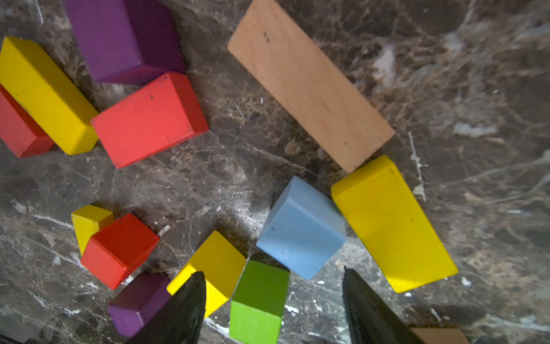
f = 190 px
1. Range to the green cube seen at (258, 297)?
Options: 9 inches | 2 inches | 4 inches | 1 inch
4 inches
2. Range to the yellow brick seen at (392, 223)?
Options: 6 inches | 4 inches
4 inches
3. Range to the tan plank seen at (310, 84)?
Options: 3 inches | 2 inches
3 inches
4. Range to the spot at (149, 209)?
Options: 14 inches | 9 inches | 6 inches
6 inches
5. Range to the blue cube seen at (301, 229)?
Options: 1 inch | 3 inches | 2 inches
3 inches
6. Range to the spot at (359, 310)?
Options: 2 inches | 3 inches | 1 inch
3 inches
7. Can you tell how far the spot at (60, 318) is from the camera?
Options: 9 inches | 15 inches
9 inches
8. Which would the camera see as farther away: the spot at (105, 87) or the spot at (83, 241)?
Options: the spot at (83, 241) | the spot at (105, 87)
the spot at (83, 241)
